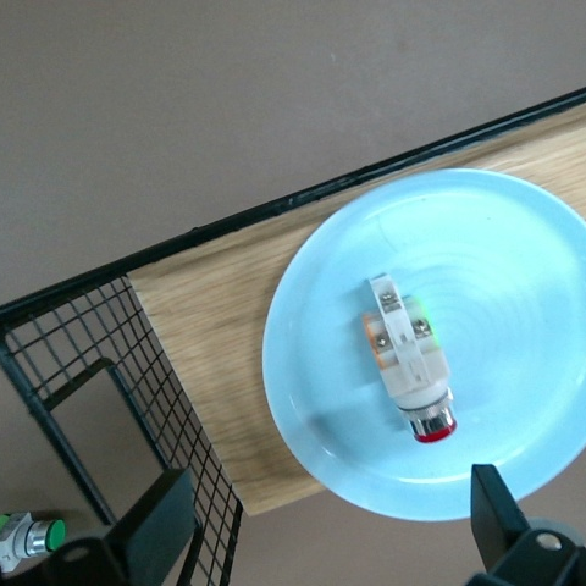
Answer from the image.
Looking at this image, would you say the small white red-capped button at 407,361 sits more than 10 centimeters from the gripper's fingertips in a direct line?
no
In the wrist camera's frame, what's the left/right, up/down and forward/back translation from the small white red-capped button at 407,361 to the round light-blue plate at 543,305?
right 7.7 centimeters, up 2.5 centimeters, forward 3.9 centimeters
